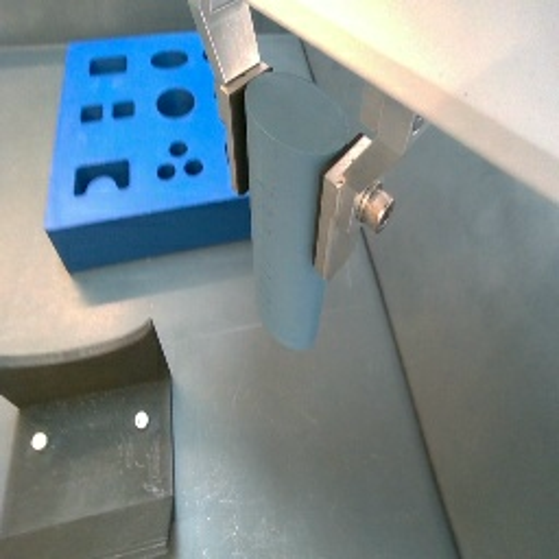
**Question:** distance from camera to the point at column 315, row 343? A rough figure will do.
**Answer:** Roughly 319mm.

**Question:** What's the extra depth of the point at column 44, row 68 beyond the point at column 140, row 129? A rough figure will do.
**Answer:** Roughly 114mm.

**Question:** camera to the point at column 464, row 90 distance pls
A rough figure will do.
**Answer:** Roughly 64mm.

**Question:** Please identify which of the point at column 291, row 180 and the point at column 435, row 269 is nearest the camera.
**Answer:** The point at column 291, row 180.

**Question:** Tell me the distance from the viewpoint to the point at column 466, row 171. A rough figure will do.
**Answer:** Roughly 303mm.

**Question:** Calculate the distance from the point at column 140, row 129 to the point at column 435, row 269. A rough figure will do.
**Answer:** Roughly 308mm.

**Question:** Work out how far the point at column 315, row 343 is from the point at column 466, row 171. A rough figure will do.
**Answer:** Roughly 179mm.

